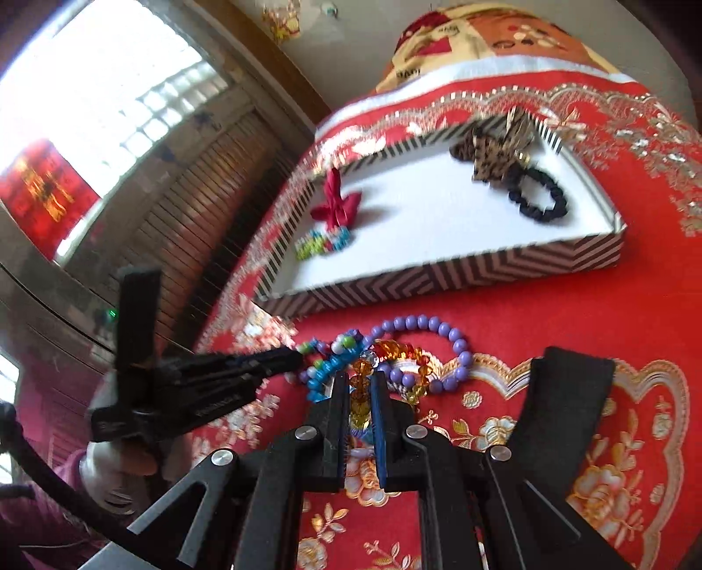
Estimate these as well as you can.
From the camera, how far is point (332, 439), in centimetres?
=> 7.8 centimetres.
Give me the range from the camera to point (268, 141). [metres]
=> 0.625 metres.
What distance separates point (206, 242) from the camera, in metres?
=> 0.520 metres.
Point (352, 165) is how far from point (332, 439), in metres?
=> 0.364 metres.
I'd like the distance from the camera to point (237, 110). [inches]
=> 20.6 inches.
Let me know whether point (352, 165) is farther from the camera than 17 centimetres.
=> Yes.
